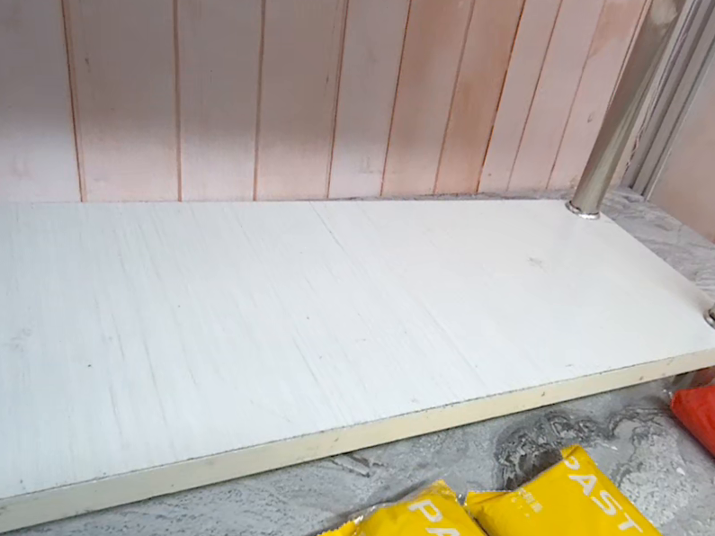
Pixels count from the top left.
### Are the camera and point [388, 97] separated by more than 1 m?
No.

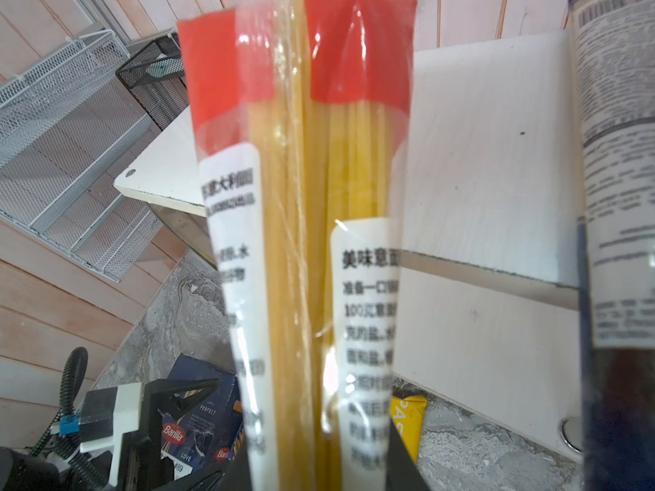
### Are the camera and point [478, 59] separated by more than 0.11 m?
Yes.

